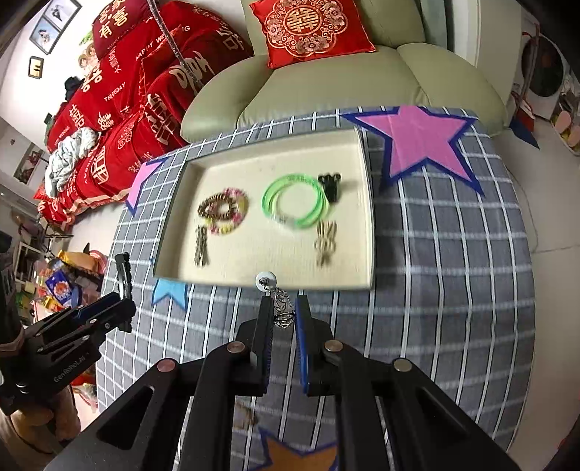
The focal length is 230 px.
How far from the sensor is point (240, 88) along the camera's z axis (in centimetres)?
63.1

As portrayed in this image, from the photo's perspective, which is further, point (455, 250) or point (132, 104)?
point (132, 104)

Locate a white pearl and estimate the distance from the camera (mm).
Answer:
(267,280), 132 mm

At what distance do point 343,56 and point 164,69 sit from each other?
73.9 centimetres

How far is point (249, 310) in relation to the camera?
0.849 ft

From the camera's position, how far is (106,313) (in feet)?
0.455

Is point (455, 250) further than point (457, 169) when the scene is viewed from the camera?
No

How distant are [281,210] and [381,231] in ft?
0.418

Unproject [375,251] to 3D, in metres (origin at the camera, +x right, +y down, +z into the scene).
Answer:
(0.095, 0.017, 0.240)

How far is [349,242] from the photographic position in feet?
0.827

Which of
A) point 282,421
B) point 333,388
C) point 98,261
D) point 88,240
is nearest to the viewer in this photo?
point 333,388

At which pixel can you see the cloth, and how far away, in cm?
[454,275], 20.1 cm

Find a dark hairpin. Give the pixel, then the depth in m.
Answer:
(200, 247), 0.310 m

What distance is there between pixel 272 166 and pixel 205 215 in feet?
0.405

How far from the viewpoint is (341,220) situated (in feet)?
0.869

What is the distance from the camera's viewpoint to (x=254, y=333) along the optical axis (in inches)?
3.31

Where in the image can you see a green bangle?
(294, 205)

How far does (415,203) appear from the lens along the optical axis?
0.245m

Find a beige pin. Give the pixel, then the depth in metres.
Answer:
[325,241], 0.259 metres

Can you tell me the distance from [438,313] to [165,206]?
0.459 metres

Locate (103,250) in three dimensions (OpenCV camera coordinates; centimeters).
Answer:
(-147.9, 9.6, 135.6)

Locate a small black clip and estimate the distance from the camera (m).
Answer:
[330,184], 0.264 m

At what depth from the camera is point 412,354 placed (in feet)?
0.608
